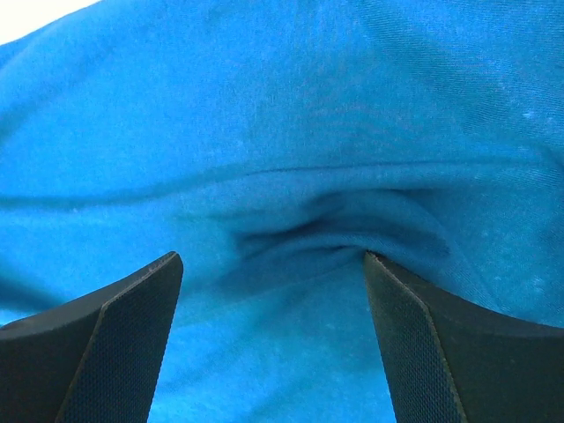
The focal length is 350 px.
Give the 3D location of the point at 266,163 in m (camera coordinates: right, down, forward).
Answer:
(-0.008, -0.023, 0.157)

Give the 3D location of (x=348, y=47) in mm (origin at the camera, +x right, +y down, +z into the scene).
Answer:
(25, -66, 136)

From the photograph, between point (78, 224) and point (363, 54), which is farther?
point (78, 224)

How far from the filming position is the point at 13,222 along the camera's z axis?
21.8 cm

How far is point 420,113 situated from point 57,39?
0.177 meters

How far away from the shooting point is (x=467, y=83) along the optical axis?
0.126 meters

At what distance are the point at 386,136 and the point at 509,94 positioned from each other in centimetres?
4.4

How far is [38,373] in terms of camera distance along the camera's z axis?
0.065 m

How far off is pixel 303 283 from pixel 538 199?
0.333ft

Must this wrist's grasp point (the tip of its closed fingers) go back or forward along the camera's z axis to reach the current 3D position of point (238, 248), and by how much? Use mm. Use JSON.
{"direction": "forward", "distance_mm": 26}

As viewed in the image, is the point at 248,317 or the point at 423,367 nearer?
the point at 423,367

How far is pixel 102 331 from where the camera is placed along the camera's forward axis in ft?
0.286

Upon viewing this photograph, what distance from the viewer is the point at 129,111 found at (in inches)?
6.96

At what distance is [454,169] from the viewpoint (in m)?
0.133

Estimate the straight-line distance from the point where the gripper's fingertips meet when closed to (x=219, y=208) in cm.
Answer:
3.8

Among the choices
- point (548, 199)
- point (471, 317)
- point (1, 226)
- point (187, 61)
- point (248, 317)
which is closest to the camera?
point (471, 317)

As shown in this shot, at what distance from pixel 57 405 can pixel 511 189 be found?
0.152 m

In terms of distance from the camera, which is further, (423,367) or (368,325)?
(368,325)

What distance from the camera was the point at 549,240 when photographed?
0.126m

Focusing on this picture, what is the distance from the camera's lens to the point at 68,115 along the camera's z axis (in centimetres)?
18.9

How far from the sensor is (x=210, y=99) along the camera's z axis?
0.160 m

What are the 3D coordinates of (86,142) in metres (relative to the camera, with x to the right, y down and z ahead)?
(-0.110, -0.040, 0.191)

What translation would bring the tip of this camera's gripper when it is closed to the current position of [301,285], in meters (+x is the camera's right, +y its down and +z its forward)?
(0.015, 0.016, 0.020)

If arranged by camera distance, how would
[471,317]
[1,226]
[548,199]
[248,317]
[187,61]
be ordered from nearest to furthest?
[471,317] < [548,199] < [187,61] < [248,317] < [1,226]

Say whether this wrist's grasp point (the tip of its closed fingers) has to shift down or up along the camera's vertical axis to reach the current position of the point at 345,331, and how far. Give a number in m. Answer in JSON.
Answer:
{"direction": "down", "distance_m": 0.037}

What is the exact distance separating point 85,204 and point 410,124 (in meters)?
0.181

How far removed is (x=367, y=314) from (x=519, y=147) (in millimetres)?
91
